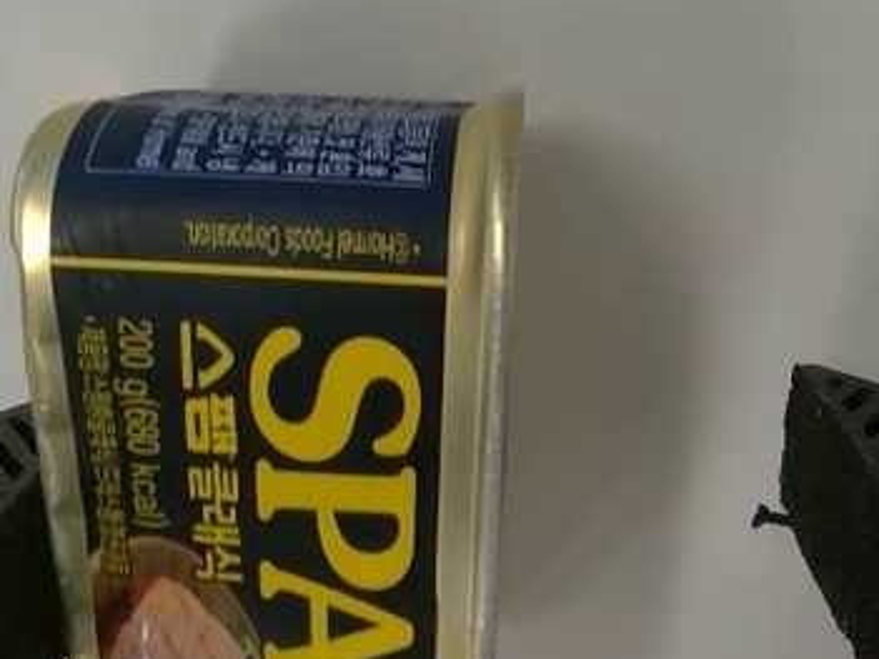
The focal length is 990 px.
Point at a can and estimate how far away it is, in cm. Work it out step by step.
Location: (266, 276)
Endpoints: (40, 455), (500, 478)
Size in pixels = √((500 - 40)² + (478 - 455)²) = 461 px
Real size ≈ 5.0 cm
Distance from the camera = focal length · real size / size in pixels = 990 · 5.0 / 461 = 10.7 cm
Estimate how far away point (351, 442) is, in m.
0.105
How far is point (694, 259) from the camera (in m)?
0.157
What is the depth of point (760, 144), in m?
0.151
